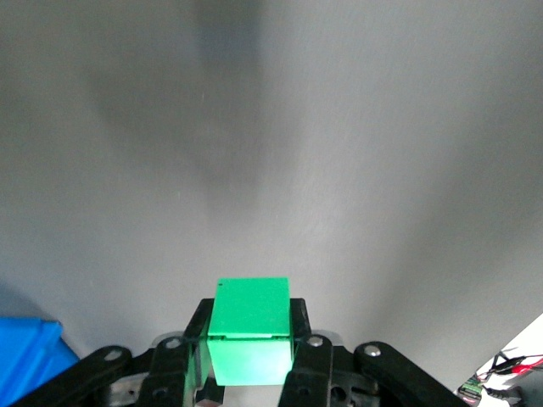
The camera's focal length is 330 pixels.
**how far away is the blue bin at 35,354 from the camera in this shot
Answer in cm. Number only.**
40.5

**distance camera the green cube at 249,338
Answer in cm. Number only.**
13.2

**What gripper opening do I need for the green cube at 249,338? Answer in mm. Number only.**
33

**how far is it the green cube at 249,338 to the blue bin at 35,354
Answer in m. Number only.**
0.416

